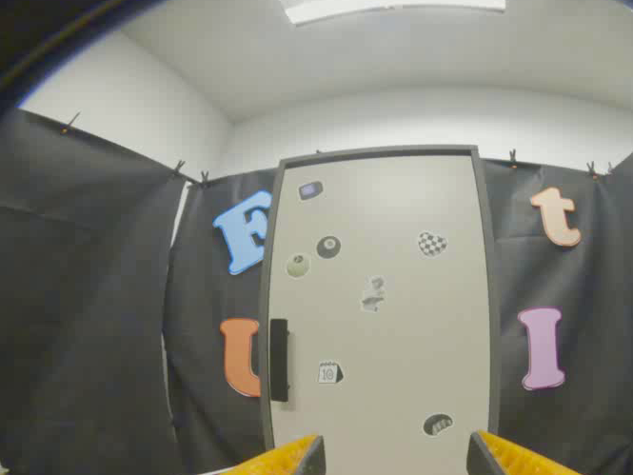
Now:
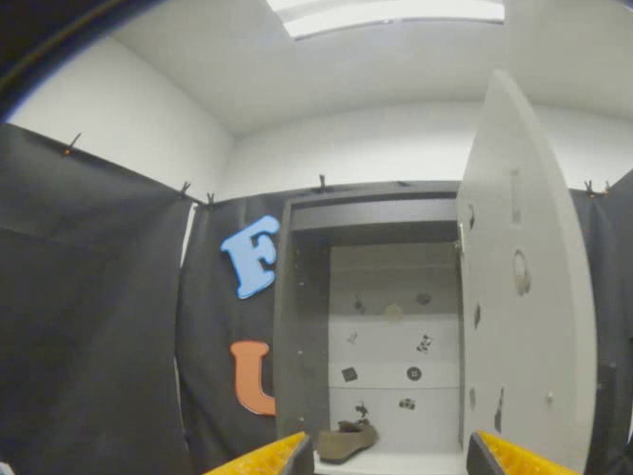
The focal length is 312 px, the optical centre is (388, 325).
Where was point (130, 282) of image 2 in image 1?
[125, 265]
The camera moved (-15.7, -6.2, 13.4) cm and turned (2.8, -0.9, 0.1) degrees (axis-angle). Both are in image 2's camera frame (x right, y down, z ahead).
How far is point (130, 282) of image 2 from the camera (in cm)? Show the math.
Match in image 1: (125, 265)
Lens distortion: too large to triangulate
Depth by eye ≈ 85.1 cm
